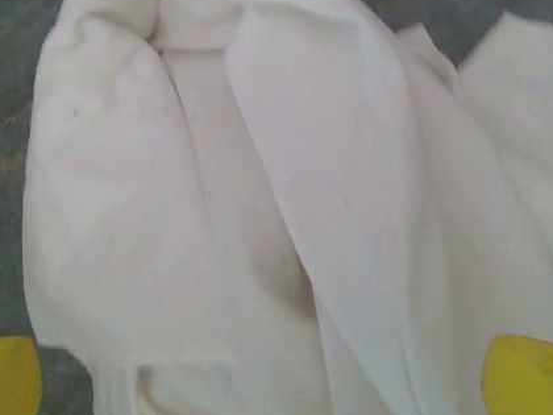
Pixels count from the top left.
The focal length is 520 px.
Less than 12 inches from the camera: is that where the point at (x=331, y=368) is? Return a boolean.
true
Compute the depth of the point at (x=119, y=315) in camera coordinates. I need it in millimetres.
204
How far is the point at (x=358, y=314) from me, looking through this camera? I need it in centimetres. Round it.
16
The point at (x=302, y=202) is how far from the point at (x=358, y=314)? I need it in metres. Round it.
0.04
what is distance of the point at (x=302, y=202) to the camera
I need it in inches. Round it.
7
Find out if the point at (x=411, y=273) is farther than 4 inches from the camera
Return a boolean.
true
